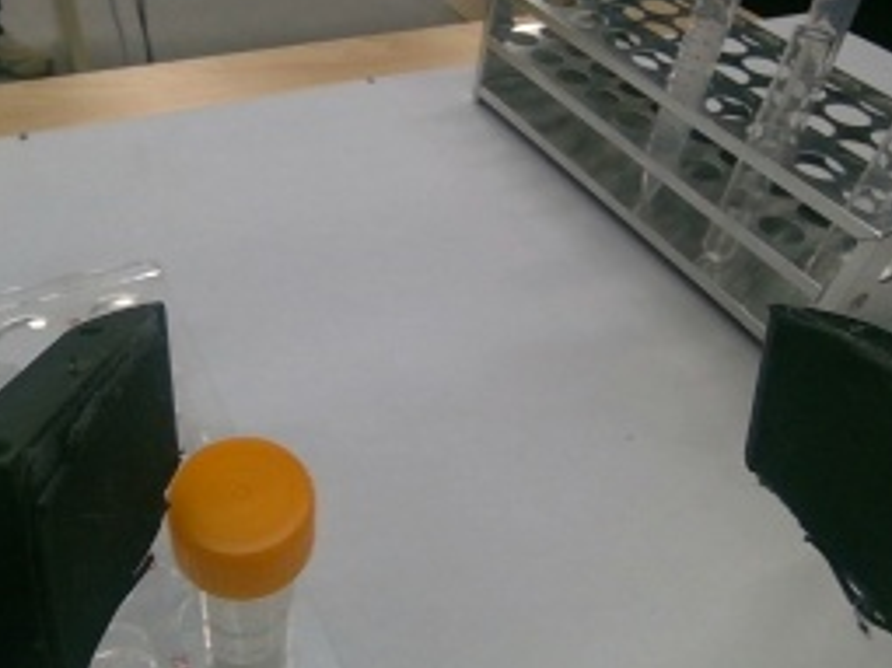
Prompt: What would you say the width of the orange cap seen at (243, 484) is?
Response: 0.020 metres

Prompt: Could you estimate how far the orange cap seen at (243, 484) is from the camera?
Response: 0.107 metres

